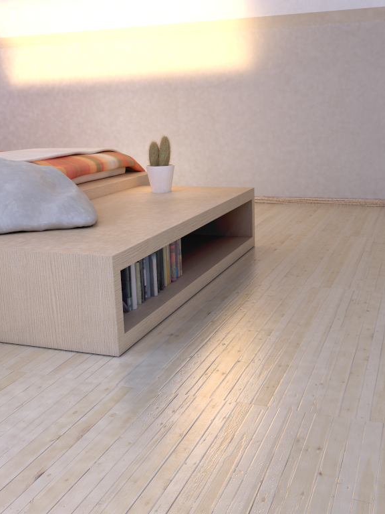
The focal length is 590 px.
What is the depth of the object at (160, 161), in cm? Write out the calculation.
Endpoints: (155, 141), (164, 193)
Real span ~ 25.8 cm
Apparent span = sqrt((164 - 155)**2 + (193 - 141)**2) = 53 px
Depth = focal length * real span / apparent span = 590 * 25.8 / 53 = 287.2 cm
